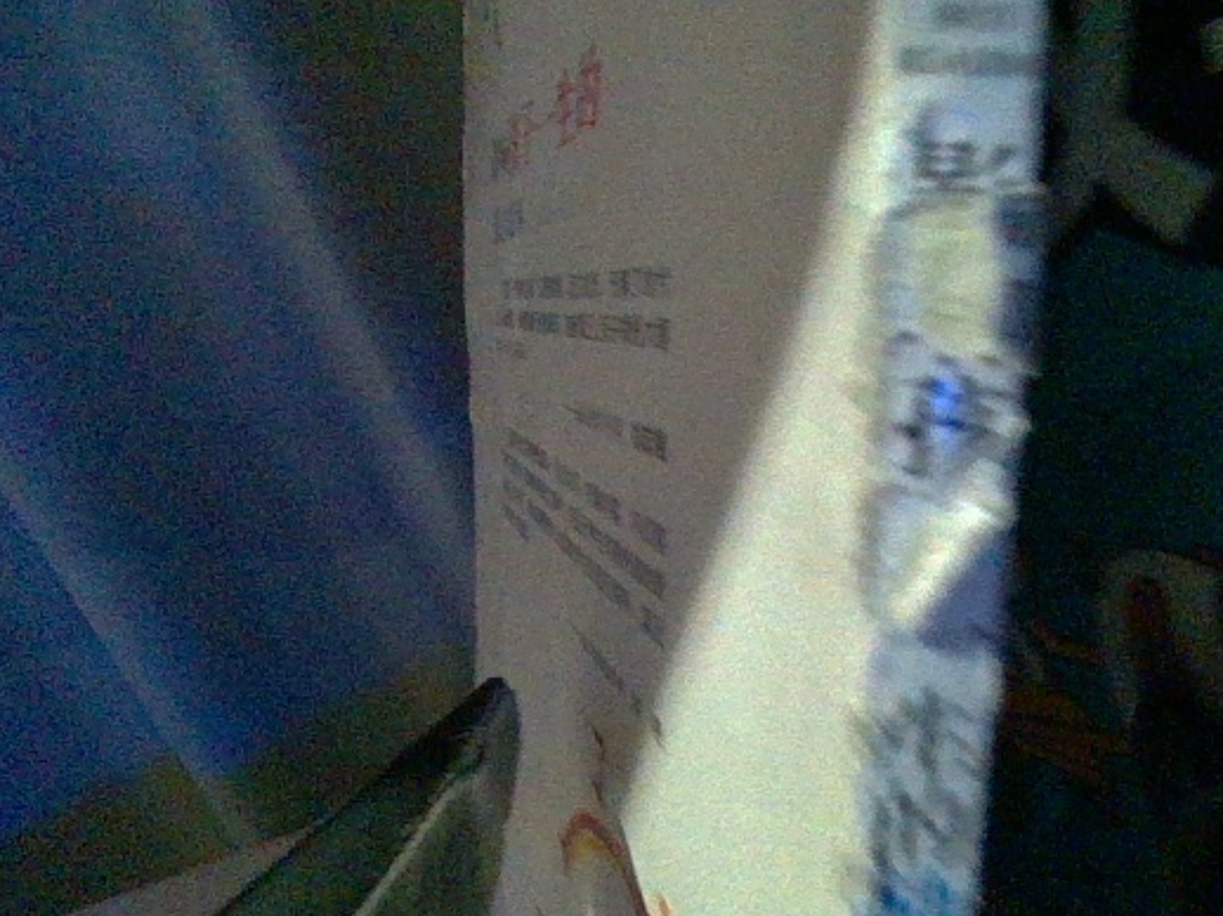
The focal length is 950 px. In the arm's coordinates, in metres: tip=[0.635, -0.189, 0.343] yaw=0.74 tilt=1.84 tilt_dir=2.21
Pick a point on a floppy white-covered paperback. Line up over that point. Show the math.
Floppy white-covered paperback: at (692, 414)
Where the gripper would land: (818, 719)
Gap right in the image: about -0.001 m
Gap up in the image: about -0.018 m (measured in the arm's xy plane; from this camera angle, the point appears above the landing spot)
Image right, in the arm's axes = (cos(yaw), sin(yaw)) = (cos(0.74), sin(0.74)) = (0.738, 0.674)
Image up, in the arm's axes = (-sin(yaw), cos(yaw)) = (-0.674, 0.738)
Move = gap right * image right + gap up * image up = -0.001 * (0.738, 0.674) + (-0.018) * (-0.674, 0.738) = (0.011, -0.014) m
New position = tip + move = (0.635, -0.189) + (0.011, -0.014) = (0.646, -0.203) m
Length of the move = sqrt(0.011^2 + (-0.014)^2) = 0.018 m
Lined up to begin with (within 0.02 m)? 0.018 < 0.02, so yes
